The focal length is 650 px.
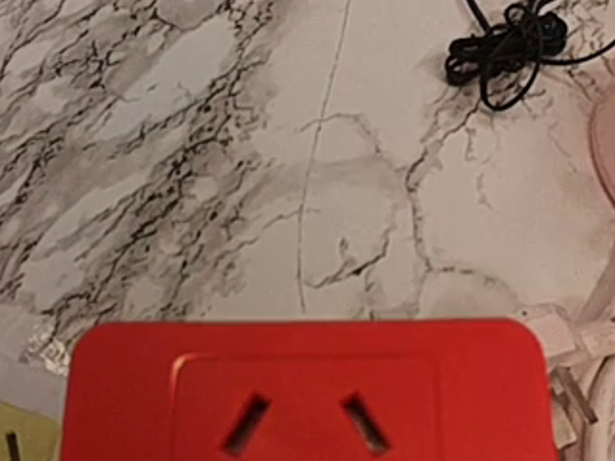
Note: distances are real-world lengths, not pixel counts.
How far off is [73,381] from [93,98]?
0.177 m

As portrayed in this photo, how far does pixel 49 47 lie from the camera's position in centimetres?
24.1

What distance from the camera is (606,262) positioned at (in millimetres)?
212

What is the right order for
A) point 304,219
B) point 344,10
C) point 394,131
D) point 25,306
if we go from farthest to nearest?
point 344,10, point 394,131, point 304,219, point 25,306

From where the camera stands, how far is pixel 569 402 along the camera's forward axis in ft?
0.530

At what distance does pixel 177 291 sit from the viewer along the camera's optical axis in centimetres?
19.5

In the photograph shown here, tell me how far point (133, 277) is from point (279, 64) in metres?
0.101

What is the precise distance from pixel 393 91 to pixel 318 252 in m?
0.075

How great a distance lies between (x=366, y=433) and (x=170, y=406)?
0.074 ft

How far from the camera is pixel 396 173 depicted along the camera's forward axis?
0.222 metres

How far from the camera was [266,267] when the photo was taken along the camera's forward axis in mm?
201

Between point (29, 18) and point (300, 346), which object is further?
point (29, 18)

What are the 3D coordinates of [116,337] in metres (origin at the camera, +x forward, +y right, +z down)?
(0.075, -0.023, 0.013)

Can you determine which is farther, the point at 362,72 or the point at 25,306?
the point at 362,72

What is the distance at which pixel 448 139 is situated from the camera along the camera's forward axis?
0.232 m

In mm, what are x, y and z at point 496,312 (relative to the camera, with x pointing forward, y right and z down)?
(199, 60, 26)

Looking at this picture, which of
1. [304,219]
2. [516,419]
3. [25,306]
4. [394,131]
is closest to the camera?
[516,419]

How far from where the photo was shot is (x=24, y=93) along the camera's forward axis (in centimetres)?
22.9

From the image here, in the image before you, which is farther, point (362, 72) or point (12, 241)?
point (362, 72)

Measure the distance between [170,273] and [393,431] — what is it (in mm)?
139

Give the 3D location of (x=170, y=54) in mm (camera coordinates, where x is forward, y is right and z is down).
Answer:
(242, -53, -68)

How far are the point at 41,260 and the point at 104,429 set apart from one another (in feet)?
0.462

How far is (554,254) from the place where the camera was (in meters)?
0.211
